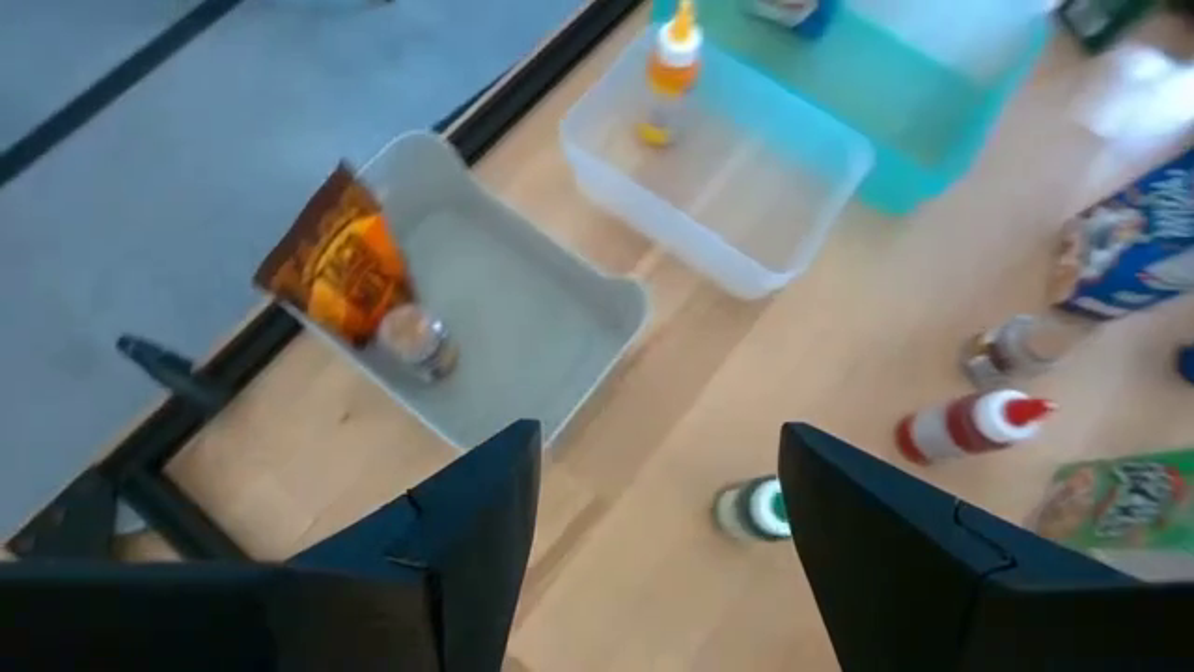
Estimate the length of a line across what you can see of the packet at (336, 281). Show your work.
Real size: about 6.9 cm
Edges: (311, 315), (383, 220)
Apparent size = sqrt((383 - 311)^2 + (315 - 220)^2) = 119 px
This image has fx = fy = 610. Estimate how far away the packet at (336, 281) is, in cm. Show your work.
Distance = focal length * real size / apparent size = 610 * 6.9 / 119 = 35.4 cm
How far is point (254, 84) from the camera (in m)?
1.431
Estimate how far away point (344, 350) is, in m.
0.347
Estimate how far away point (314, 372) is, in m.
0.406
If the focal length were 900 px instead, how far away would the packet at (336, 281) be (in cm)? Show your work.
Distance = focal length * real size / apparent size = 900 * 6.9 / 119 = 52.2 cm
